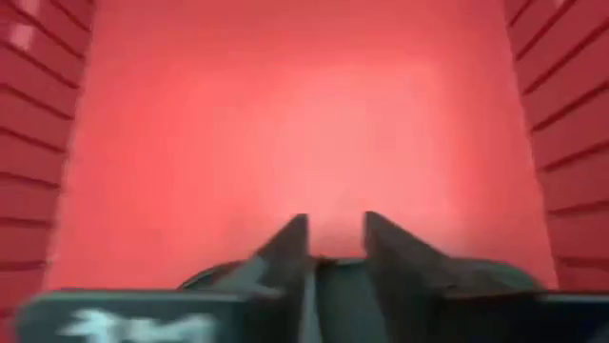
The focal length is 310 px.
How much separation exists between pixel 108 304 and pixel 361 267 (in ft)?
0.618

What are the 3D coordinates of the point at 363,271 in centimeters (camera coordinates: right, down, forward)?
(3.9, 6.5, 20.6)

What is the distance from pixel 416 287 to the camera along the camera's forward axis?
66 millimetres

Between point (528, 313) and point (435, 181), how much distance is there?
0.645 ft

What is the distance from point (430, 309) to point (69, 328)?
5.8 centimetres

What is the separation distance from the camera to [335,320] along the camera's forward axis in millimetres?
199

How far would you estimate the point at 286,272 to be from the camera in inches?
2.56

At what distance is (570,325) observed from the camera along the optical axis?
0.116 feet

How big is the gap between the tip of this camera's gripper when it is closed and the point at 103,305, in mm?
82

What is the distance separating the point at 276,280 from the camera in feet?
0.199

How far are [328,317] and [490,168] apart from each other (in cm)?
15.5

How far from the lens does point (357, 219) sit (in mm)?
222

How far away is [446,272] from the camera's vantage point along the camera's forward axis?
63 mm

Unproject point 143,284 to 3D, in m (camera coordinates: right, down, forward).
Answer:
(-0.116, 0.079, 0.219)

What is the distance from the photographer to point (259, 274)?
0.062 m

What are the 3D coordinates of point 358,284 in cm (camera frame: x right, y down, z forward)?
(3.5, 7.3, 20.4)

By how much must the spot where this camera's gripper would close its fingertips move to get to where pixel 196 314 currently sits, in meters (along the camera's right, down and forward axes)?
(-0.023, -0.002, -0.074)

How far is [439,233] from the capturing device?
0.214 m

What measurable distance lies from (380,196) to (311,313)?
93mm

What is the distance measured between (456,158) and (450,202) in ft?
0.106
